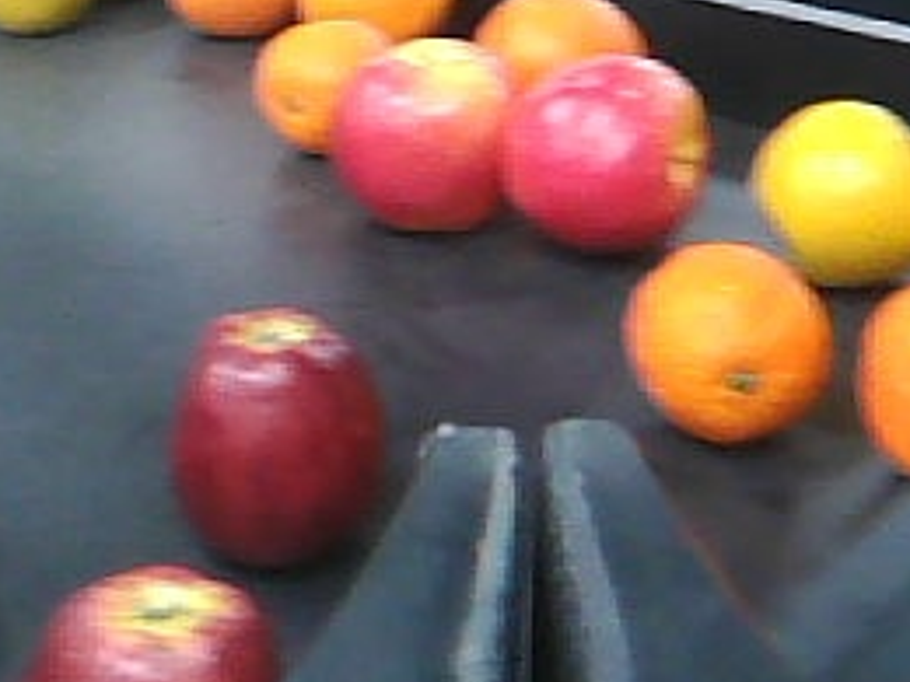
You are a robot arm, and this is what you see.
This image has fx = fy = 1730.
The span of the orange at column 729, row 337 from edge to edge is 7.3 cm.
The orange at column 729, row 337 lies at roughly 62.9 cm from the camera.
